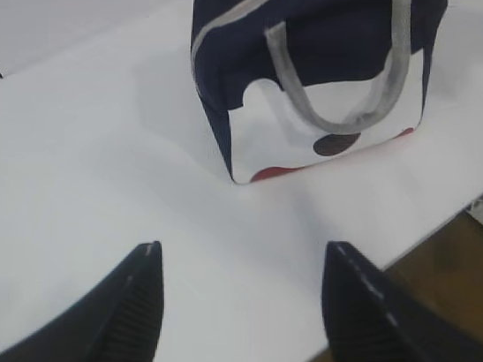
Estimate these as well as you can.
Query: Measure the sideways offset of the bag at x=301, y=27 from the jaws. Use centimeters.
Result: right 5.4 centimeters
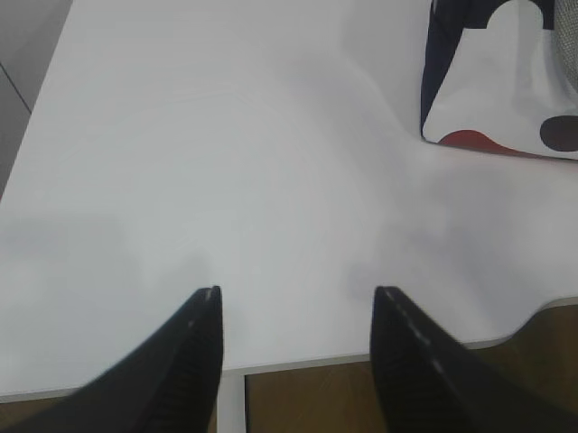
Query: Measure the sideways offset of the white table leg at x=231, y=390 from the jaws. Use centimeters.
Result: left 4.5 centimeters
